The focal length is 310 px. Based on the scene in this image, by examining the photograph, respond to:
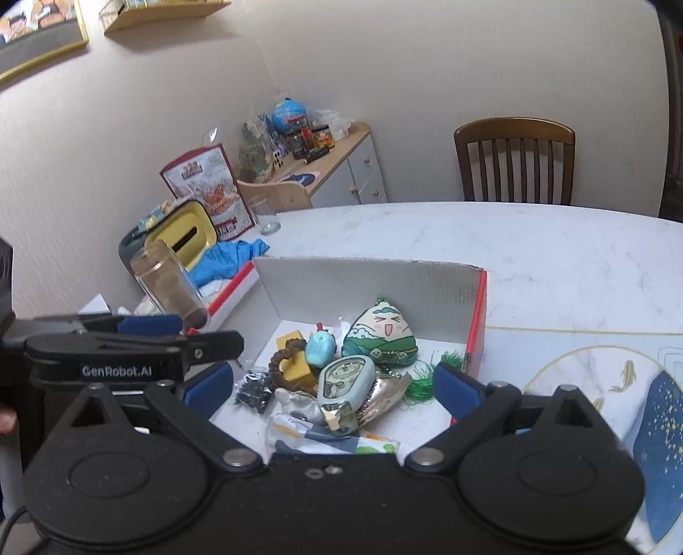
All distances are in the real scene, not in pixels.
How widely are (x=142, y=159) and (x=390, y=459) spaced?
34.36 inches

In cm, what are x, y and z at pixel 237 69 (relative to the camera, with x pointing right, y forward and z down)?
(-34.9, 90.2, -80.2)

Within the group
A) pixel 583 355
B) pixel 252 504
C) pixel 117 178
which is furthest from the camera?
pixel 117 178

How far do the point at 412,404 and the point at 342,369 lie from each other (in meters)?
0.083

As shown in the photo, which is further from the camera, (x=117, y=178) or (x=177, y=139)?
(x=177, y=139)

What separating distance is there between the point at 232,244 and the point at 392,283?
1.231 ft

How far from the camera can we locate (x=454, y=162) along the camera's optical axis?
3.567 ft

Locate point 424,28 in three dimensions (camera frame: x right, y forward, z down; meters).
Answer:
(0.304, 0.767, -0.890)

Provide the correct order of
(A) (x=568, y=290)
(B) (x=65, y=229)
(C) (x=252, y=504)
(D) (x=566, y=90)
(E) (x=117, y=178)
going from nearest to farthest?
(C) (x=252, y=504) < (A) (x=568, y=290) < (B) (x=65, y=229) < (E) (x=117, y=178) < (D) (x=566, y=90)

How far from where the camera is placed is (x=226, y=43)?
82.8 centimetres

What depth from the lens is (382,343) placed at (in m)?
0.308

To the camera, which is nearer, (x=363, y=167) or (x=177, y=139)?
(x=177, y=139)

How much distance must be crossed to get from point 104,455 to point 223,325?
1.035ft

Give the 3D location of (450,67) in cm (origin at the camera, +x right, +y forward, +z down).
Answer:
(39.7, 84.0, -77.1)

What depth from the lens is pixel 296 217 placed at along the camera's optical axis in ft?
2.319

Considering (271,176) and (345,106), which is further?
(345,106)

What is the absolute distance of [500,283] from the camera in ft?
1.253

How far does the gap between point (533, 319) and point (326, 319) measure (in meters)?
0.259

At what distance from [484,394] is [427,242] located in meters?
0.434

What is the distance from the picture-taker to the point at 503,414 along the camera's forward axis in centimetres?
7.2

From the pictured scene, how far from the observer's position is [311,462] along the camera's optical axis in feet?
0.186

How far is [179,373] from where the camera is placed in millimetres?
143

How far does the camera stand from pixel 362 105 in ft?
3.463
